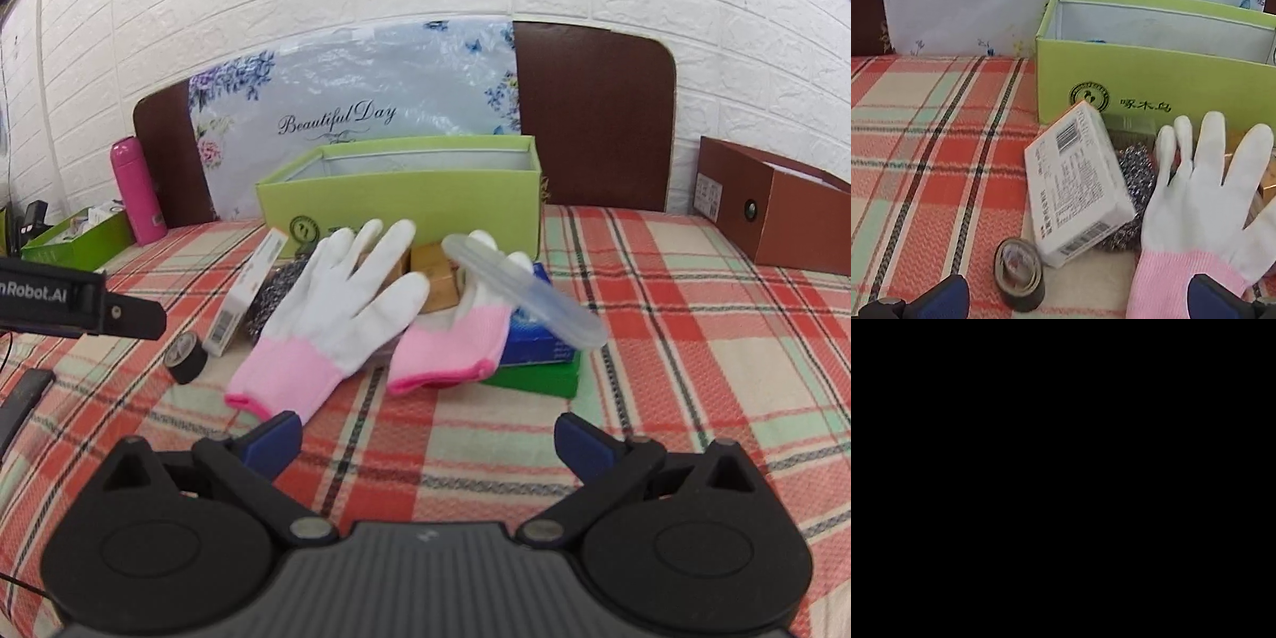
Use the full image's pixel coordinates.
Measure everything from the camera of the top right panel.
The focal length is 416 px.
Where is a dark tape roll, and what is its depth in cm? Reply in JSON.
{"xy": [1020, 273], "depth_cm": 24.4}
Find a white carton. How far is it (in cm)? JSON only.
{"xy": [1075, 186], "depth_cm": 26.8}
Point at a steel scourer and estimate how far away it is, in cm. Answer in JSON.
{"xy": [1135, 170], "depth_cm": 28.4}
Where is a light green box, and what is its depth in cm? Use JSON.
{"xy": [1173, 81], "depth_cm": 34.0}
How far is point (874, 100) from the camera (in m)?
0.400
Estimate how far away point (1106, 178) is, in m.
0.252
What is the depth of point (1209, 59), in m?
0.322
